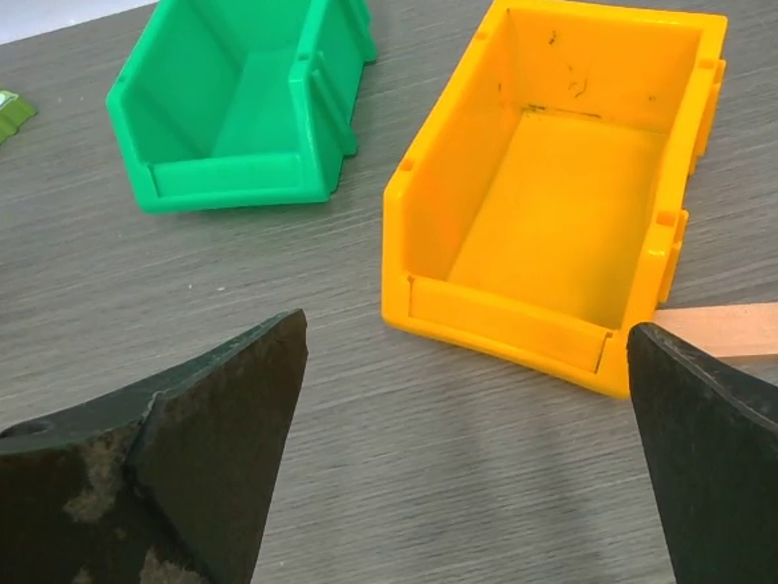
> Locate the small wooden block and estimate the distance from the camera (centimetres).
(741, 329), 26.1 centimeters
> How much do the fingers need to go left or right to get in line with the orange bin at (560, 185)? [centimetres] Reply in plain English.
5.1 centimeters right.
